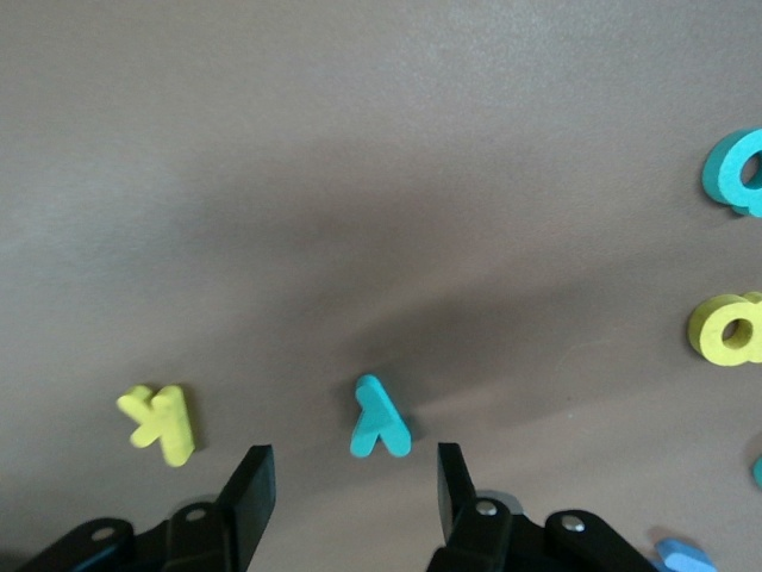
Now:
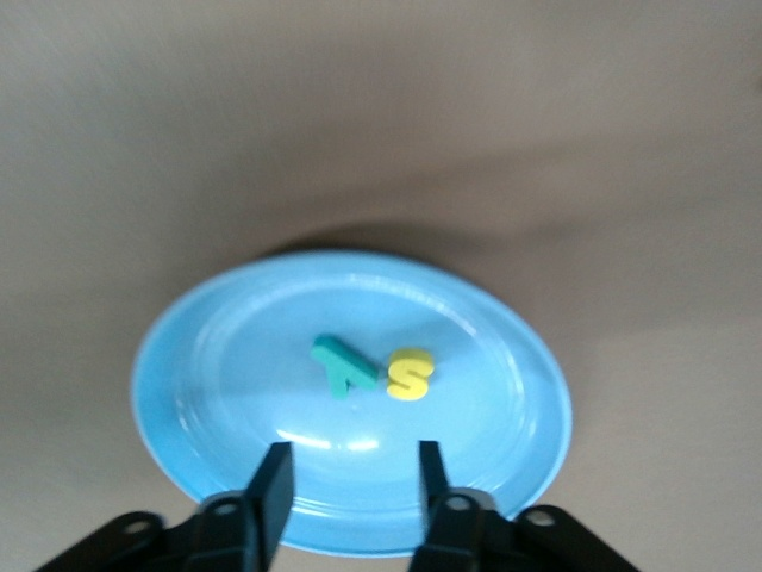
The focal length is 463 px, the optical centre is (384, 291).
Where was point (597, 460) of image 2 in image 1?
out of view
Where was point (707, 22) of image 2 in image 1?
[75, 413]
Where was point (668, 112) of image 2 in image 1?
[91, 464]
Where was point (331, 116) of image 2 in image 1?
out of view
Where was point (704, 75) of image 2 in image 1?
[98, 441]
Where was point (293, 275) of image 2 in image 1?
out of view
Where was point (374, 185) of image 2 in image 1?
out of view
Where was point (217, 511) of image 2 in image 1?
on the gripper
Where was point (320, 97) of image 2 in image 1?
out of view
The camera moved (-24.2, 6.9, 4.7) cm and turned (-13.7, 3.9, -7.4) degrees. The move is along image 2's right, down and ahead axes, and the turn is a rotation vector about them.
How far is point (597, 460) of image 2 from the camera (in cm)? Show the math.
In image 1: out of view, so can't triangulate
Estimated depth ≈ 25.0 cm
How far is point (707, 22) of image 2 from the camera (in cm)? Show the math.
In image 1: (75, 413)
Lens distortion: small
With the camera's turn undone = (75, 413) rotated by (13.7, -3.9, 7.4) degrees = (29, 260)
Disparity in x = 29 - 707 = -678 px
Pixels from centre = 29 - 384 = -355 px
Depth = (focal length × move right - pixels from centre × move ahead) / disparity = (463 × (-24.2) - (-355) × 4.7) / (-678) = (-11204.6 - (-1668.5)) / (-678) = -9536.1 / (-678) = 14.1 cm
